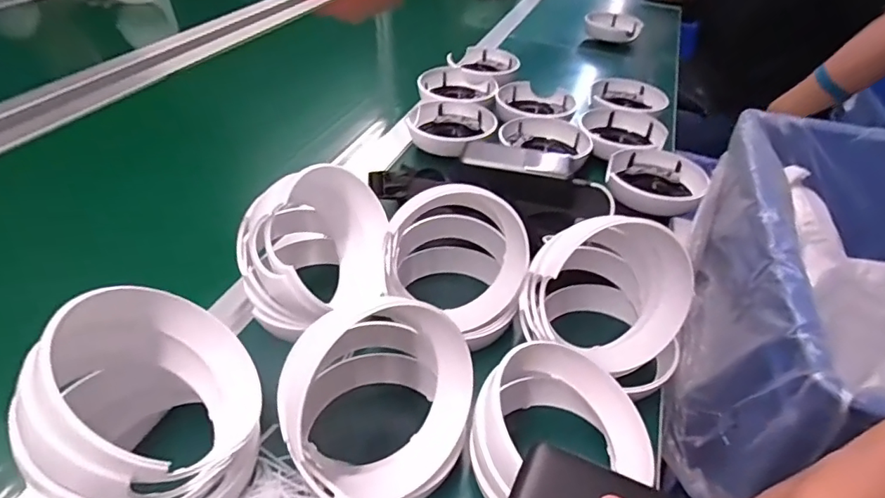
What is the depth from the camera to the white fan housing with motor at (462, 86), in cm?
76.9
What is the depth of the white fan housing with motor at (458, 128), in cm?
68.6
